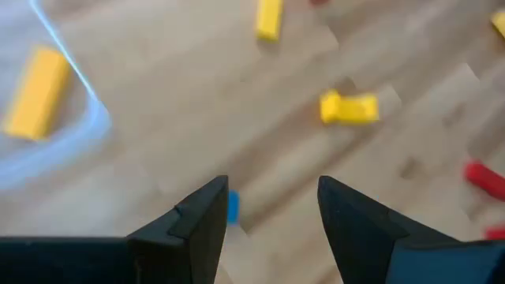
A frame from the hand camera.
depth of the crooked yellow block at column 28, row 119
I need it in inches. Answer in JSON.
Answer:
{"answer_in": 9.5}
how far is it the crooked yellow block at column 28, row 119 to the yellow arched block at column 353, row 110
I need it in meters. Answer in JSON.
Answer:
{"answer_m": 0.347}
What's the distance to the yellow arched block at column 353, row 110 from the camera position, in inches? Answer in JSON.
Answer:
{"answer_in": 12.5}
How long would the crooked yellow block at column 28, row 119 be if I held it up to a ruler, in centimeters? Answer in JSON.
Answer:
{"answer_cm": 9.0}
